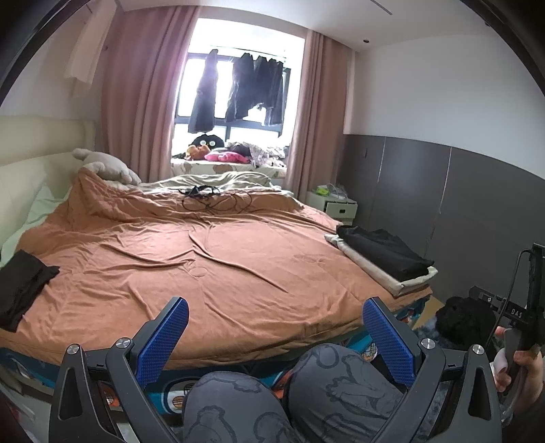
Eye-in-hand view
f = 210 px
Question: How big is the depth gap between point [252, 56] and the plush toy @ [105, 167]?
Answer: approximately 81.9 cm

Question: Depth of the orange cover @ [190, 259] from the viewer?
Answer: approximately 61.7 cm

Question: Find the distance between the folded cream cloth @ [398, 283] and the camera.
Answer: approximately 53.5 cm

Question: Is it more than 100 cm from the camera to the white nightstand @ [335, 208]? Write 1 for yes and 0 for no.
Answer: 1

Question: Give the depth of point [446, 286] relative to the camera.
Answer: approximately 111.0 cm

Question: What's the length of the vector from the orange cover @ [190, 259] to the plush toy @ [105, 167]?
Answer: approximately 93.2 cm

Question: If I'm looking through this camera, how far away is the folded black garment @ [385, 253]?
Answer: approximately 61.0 cm

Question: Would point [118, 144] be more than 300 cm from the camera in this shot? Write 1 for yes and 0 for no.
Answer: 0

